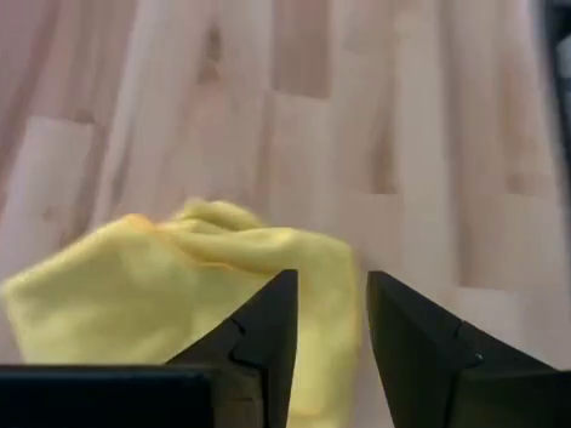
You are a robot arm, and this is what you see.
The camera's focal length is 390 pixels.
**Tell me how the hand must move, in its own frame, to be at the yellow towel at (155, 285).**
left: 3.2 inches, down: 1.5 inches, forward: 2.8 inches

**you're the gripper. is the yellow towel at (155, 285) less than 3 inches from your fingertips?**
no

